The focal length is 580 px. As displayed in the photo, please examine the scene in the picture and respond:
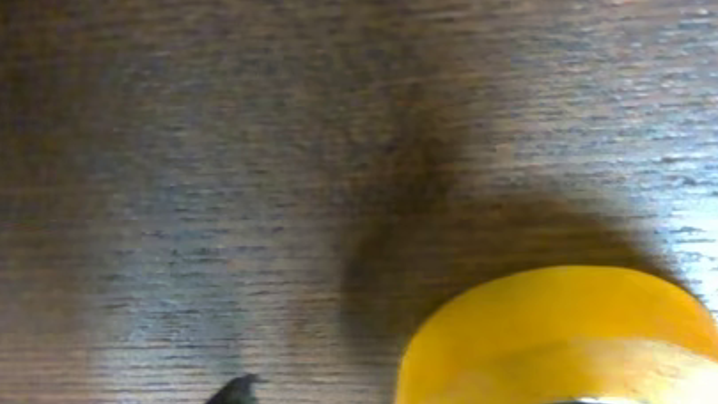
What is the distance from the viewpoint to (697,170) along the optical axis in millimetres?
79

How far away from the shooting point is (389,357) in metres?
0.100

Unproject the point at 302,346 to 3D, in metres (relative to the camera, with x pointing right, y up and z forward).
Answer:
(-0.010, -0.025, 0.102)

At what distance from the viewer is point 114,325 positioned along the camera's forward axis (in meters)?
0.107

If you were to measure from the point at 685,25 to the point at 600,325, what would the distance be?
0.041 metres

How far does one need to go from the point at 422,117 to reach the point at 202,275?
4.7cm

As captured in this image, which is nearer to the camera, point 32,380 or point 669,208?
point 669,208

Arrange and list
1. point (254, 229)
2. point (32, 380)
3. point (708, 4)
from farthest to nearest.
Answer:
point (32, 380)
point (254, 229)
point (708, 4)

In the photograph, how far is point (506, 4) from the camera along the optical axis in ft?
0.245

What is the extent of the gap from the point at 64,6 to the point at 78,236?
3.8cm

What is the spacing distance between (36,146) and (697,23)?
3.91 inches

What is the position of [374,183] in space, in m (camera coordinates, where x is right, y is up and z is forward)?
(0.003, 0.003, 0.088)

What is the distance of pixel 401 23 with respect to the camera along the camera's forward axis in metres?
0.078

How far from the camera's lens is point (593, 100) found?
3.05 inches

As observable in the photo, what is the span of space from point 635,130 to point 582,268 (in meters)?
0.022

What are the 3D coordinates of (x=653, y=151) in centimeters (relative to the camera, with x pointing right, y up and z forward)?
(4.2, 0.7, 7.9)

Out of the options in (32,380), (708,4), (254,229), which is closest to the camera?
(708,4)

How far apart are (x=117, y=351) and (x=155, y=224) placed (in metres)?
0.029

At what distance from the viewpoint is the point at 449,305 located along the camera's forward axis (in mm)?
93

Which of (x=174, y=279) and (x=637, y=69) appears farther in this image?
(x=174, y=279)

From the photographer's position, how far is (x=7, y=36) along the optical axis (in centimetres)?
8.8

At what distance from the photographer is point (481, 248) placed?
0.089 m
